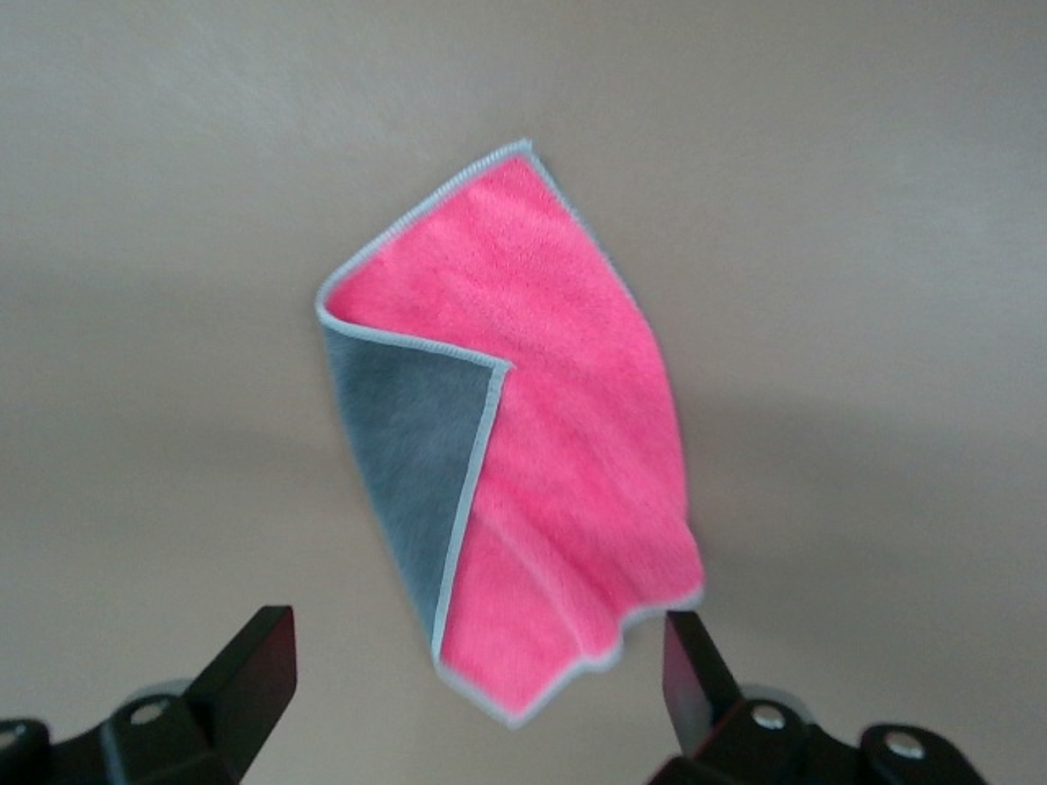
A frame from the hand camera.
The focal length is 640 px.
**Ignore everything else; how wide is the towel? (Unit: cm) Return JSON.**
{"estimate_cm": 16.3}

